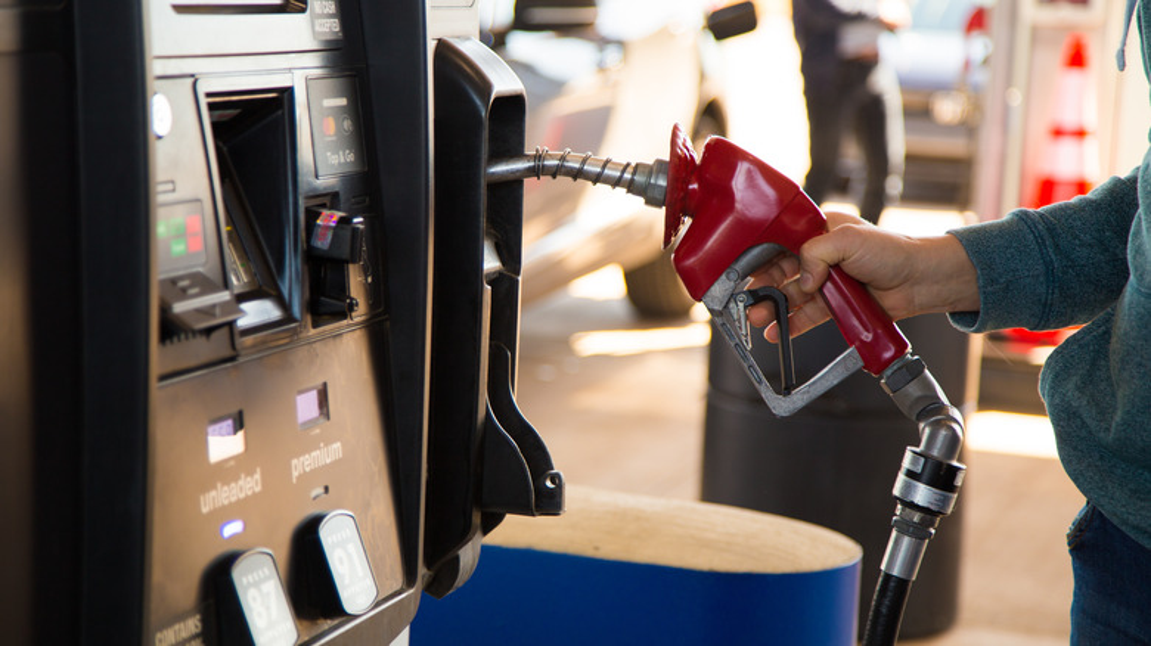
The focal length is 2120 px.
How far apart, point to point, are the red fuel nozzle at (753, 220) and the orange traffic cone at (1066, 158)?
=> 2.79 m
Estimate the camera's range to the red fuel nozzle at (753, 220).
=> 1.83 m
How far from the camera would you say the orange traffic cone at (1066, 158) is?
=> 4.46 m
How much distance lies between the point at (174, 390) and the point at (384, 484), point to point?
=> 0.24 m
